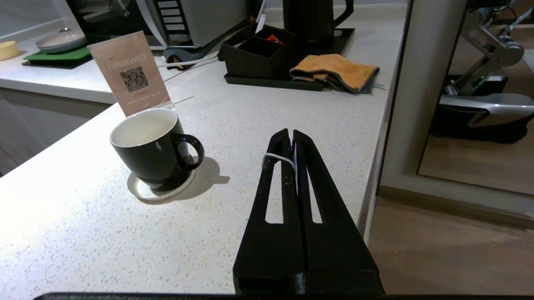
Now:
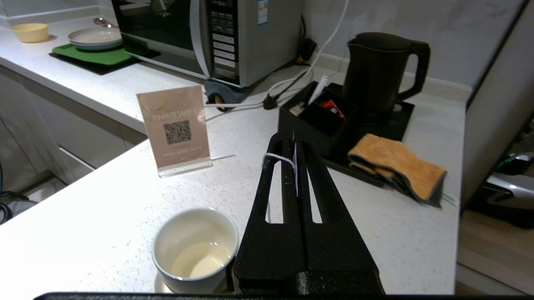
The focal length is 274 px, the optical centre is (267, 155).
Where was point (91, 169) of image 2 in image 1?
hidden
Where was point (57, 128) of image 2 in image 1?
[48, 135]
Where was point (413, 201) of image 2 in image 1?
[348, 93]
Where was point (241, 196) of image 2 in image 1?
[199, 120]
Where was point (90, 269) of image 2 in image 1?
[76, 188]
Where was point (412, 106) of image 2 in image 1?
[352, 29]
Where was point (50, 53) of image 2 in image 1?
[22, 63]
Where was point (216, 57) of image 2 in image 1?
[167, 25]
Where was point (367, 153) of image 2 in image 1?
[306, 66]
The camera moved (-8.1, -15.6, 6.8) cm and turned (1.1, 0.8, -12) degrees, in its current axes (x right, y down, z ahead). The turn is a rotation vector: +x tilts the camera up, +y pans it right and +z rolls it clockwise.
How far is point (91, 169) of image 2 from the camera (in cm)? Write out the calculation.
Same point in image 1: hidden, so can't triangulate
Depth: about 112.0 cm
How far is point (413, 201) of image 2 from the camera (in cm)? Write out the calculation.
Same point in image 1: (348, 93)
Lens distortion: small
Corrected for the turn = (348, 93) rotated by (-1.1, -0.8, 12) degrees = (354, 116)
Parallax in y = 116 - 201 = -85 px
Pixels from centre = 116 - 155 = -39 px
Depth = (focal length * move down - pixels from centre * move ahead) / parallax = (274 * (-15.6) - (-39) * 6.8) / (-85) = (-4274.4 - (-265.2)) / (-85) = -4009.2 / (-85) = 47.2 cm
